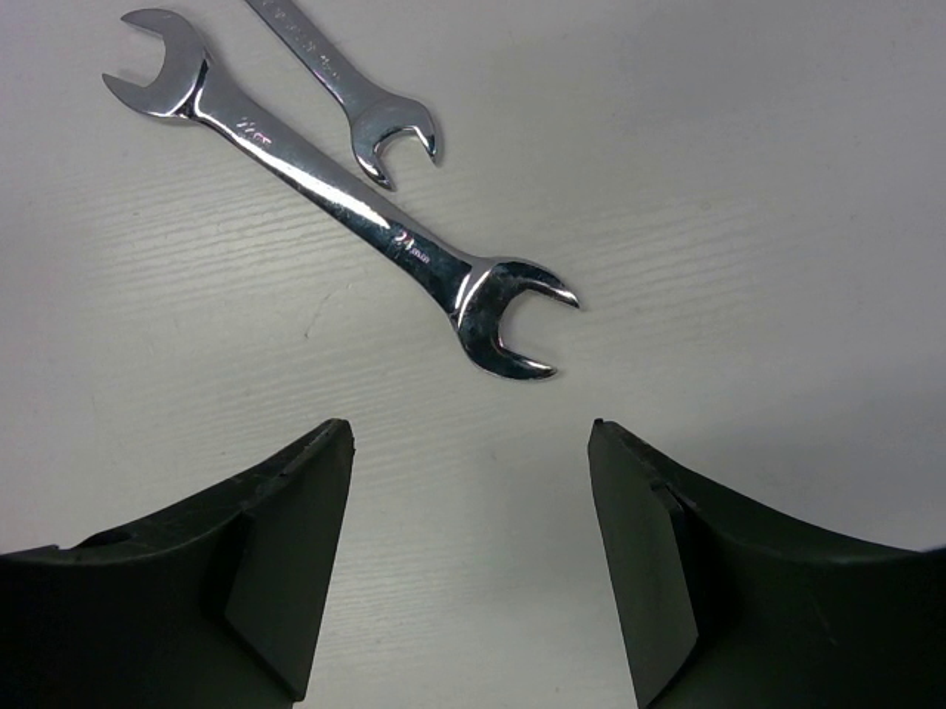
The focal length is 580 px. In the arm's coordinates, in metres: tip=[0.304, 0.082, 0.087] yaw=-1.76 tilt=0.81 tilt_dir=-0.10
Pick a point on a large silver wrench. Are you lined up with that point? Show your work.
Large silver wrench: pixel (333, 200)
Where the gripper would land if it went straight down: (489, 394)
Offset right in the picture ≈ -0.063 m
Offset up in the picture ≈ 0.078 m
Picture right, in the arm's axes = (cos(yaw), sin(yaw)) = (cos(-1.76), sin(-1.76)) = (-0.188, -0.982)
Picture up, in the arm's axes = (-sin(yaw), cos(yaw)) = (0.982, -0.188)
Move = offset right × picture right + offset up × picture up = -0.063 × (-0.188, -0.982) + 0.078 × (0.982, -0.188) = (0.088, 0.047) m
Target = tip + move = (0.304, 0.082) + (0.088, 0.047) = (0.392, 0.129) m
Length of the move = √(0.088² + 0.047²) = 0.100 m
Lined up (within 0.02 m)? 0.100 ≥ 0.02, so no
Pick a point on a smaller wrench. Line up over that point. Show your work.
Smaller wrench: pixel (348, 89)
Where the gripper would land if it went straight down: (489, 394)
Offset right in the picture ≈ -0.056 m
Offset up in the picture ≈ 0.122 m
Picture right, in the arm's axes = (cos(yaw), sin(yaw)) = (cos(-1.76), sin(-1.76)) = (-0.188, -0.982)
Picture up, in the arm's axes = (-sin(yaw), cos(yaw)) = (0.982, -0.188)
Move = offset right × picture right + offset up × picture up = -0.056 × (-0.188, -0.982) + 0.122 × (0.982, -0.188) = (0.130, 0.032) m
Target = tip + move = (0.304, 0.082) + (0.130, 0.032) = (0.434, 0.114) m
Length of the move = √(0.130² + 0.032²) = 0.134 m
Already lined up (within 0.02 m)? 0.134 ≥ 0.02, so no
